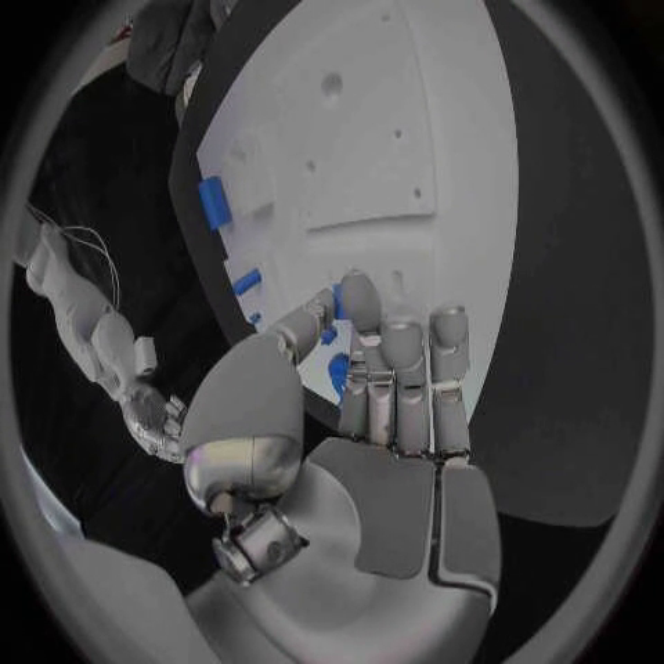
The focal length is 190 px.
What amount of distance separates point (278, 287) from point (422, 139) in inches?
7.62

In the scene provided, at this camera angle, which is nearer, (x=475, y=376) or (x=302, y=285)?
(x=475, y=376)

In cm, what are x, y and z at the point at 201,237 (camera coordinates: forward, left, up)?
(35.5, 31.3, 17.6)

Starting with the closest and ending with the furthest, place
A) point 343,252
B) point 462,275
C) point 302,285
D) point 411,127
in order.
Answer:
point 411,127
point 462,275
point 343,252
point 302,285

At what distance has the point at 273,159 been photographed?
0.467 ft

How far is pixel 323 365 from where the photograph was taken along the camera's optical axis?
0.27 m

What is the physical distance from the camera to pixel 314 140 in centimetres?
11.0

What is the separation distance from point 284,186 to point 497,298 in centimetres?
18.6

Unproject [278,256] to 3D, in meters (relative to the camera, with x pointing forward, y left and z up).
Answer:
(0.205, 0.065, 0.069)

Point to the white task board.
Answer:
(415, 125)

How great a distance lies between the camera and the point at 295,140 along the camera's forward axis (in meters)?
0.12

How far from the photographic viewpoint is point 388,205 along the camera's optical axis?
10.7 centimetres

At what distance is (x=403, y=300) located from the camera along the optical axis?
0.13 m

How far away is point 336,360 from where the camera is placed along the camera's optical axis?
8.57 inches

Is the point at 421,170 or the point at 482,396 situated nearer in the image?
the point at 421,170

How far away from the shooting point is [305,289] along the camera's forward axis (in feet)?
0.67

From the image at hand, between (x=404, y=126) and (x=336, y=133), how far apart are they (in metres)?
0.05

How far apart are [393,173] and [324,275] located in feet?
0.32
